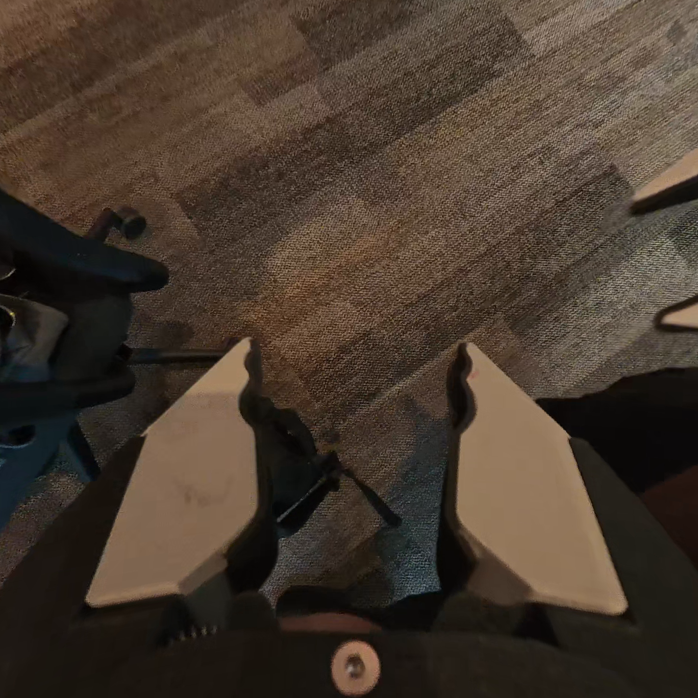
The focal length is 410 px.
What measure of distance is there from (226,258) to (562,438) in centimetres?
100.7

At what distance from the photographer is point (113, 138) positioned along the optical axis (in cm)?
104.4

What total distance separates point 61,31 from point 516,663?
4.875 feet

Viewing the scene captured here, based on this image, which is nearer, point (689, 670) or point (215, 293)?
point (689, 670)

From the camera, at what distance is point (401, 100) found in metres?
1.11

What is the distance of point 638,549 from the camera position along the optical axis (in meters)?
0.06

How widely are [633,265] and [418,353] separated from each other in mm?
617

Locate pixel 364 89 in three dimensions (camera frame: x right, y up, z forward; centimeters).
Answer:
(4.2, 65.3, 110.6)

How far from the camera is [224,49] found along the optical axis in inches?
43.34

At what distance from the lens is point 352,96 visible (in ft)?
3.61

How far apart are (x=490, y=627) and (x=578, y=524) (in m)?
0.03

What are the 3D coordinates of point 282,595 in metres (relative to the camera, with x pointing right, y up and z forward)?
(-0.148, -0.557, 0.881)

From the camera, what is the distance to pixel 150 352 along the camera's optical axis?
823 mm

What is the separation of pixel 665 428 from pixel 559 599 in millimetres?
297

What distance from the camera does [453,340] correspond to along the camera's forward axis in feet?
3.30

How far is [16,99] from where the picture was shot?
3.428ft

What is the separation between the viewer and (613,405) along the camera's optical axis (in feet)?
1.16

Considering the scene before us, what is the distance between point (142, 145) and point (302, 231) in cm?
43.2

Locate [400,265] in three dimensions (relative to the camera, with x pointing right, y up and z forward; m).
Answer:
(0.130, 0.199, 1.031)
